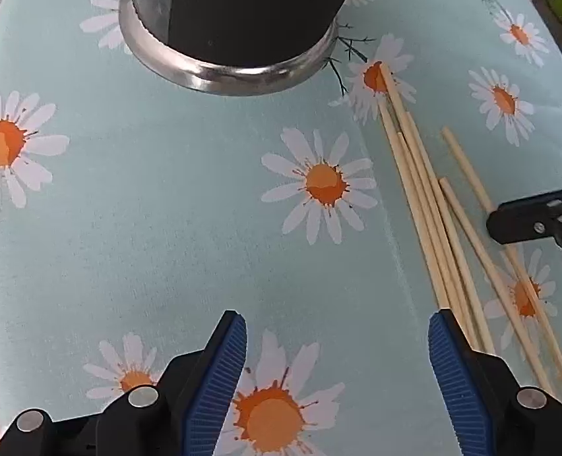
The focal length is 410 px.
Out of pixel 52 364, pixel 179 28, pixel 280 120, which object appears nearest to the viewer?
pixel 52 364

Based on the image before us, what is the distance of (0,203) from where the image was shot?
0.469 feet

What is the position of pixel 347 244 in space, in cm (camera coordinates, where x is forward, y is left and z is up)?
(18.0, -2.9, -0.7)

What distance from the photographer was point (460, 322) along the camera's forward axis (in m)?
0.18

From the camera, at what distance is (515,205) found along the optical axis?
0.18 meters

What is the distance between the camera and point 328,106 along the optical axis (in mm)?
197

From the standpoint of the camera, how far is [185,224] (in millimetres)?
163

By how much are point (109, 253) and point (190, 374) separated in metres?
0.08

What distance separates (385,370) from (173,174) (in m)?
0.12

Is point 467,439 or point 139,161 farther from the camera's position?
point 139,161

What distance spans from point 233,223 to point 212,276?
24 mm

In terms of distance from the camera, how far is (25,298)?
138 mm

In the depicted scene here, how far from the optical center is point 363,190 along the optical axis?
189 mm

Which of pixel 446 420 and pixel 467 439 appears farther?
pixel 446 420

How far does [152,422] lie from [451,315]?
8.3cm

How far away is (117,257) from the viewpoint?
0.500ft

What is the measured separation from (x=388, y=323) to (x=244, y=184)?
8.8cm

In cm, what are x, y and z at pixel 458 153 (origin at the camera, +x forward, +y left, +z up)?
(21.2, -9.9, 4.2)

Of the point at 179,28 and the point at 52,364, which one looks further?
the point at 179,28

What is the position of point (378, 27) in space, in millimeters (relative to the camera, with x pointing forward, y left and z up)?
(224, -57, 124)

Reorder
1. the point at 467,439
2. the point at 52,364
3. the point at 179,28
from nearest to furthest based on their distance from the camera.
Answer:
the point at 467,439, the point at 52,364, the point at 179,28

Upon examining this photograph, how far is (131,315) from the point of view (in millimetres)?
148

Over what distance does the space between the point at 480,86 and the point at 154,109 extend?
0.20m
